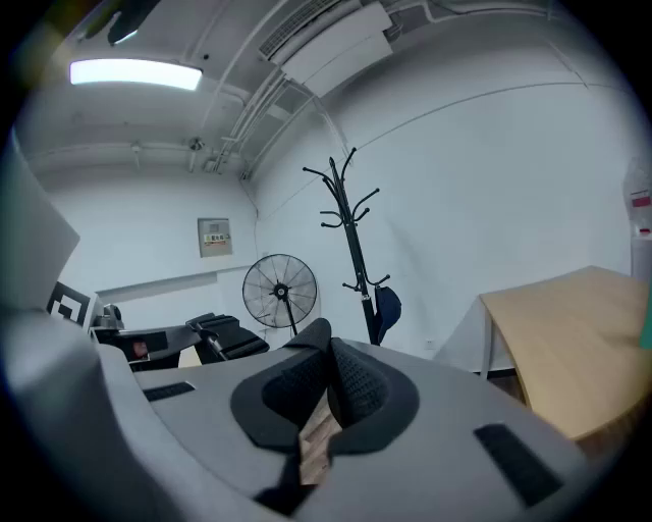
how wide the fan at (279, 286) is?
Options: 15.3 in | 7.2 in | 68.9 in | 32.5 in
32.5 in
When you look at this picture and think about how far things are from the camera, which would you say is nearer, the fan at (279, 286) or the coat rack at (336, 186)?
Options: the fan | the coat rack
the coat rack
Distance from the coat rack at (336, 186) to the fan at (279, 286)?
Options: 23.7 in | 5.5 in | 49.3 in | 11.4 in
49.3 in
